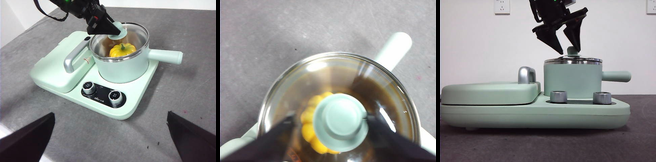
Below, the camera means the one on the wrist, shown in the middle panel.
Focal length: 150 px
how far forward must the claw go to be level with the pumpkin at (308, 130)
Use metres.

0.024 metres

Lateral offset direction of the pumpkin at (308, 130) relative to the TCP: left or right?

left

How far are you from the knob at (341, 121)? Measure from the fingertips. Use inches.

0.4 inches

